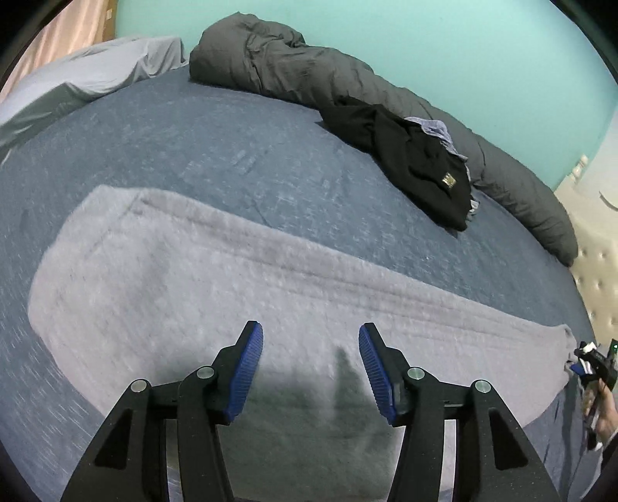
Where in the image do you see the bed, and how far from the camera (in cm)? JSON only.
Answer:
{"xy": [232, 155], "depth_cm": 31.2}

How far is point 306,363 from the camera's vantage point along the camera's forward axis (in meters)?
0.16

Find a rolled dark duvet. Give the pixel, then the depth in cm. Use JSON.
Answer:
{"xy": [294, 66], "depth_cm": 44.8}

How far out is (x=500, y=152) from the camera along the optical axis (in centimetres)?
61.7

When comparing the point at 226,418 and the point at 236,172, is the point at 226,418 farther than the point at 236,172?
No

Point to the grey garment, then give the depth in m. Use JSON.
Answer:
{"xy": [240, 294], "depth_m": 0.170}

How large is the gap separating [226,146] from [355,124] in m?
0.28

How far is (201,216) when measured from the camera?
177mm

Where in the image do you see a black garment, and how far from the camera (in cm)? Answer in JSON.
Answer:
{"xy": [417, 162], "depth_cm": 41.0}

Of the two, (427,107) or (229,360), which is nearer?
(229,360)

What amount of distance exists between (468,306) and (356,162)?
31.0cm

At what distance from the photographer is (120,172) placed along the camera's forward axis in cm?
22.3

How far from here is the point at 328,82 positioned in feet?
1.54

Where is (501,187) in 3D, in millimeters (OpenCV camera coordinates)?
(648, -259, 586)

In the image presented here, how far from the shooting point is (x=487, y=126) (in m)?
0.71

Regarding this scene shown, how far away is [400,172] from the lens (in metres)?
0.39

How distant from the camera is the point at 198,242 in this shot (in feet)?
0.57

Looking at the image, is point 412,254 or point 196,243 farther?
point 412,254

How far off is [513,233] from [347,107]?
25.16 inches

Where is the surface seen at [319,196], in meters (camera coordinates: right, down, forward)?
(0.012, -0.088, 0.307)

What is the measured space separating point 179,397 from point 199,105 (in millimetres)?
556
